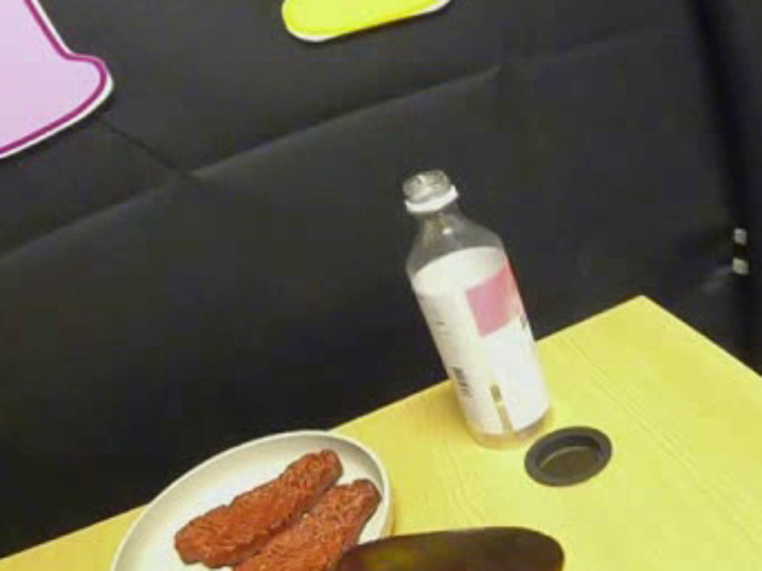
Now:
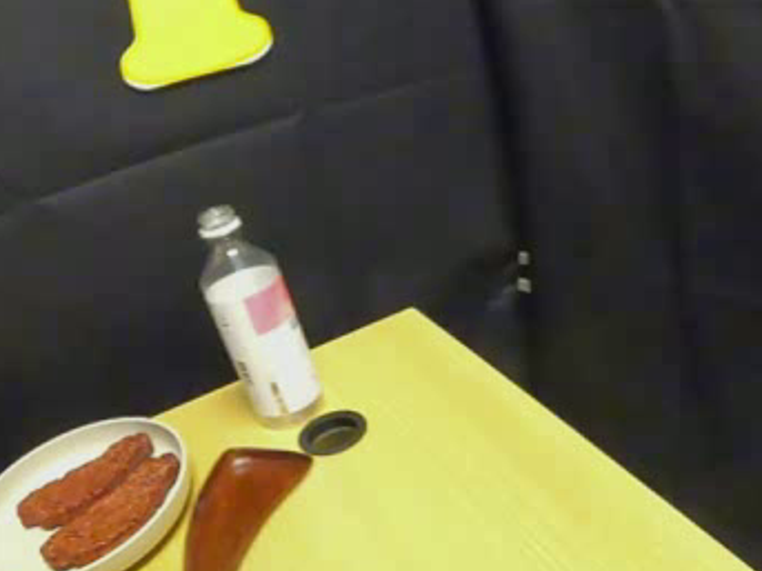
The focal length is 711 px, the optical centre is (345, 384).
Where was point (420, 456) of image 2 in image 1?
[682, 493]
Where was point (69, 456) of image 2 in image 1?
[239, 476]
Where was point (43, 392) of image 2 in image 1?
[210, 393]
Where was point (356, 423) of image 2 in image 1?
[597, 443]
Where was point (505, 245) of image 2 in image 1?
[721, 221]
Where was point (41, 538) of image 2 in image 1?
out of view
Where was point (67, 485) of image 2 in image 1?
[237, 514]
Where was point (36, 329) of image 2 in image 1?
[199, 322]
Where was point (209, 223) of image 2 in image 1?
[417, 194]
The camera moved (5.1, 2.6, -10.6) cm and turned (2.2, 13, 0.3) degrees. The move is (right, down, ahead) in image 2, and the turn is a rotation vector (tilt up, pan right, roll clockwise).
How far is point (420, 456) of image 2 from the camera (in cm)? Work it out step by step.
In image 1: (682, 493)
Lens distortion: too large to triangulate
Estimated depth ≈ 51.5 cm
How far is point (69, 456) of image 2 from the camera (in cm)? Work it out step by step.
In image 1: (239, 476)
Lens distortion: too large to triangulate
Estimated depth ≈ 61.7 cm
